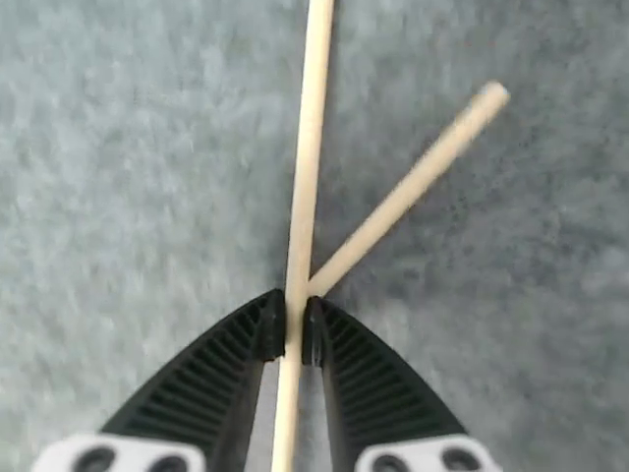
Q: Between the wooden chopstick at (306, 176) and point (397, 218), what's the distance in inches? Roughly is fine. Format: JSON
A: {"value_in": 1}
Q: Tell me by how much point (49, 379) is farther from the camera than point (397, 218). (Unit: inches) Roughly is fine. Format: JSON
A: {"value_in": 1}
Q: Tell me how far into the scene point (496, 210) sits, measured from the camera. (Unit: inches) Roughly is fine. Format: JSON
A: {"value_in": 5}
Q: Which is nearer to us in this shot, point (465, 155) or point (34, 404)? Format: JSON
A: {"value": "point (465, 155)"}
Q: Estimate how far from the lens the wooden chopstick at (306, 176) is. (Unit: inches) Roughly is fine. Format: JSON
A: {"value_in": 5}
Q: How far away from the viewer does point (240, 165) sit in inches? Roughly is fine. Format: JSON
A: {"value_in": 5}
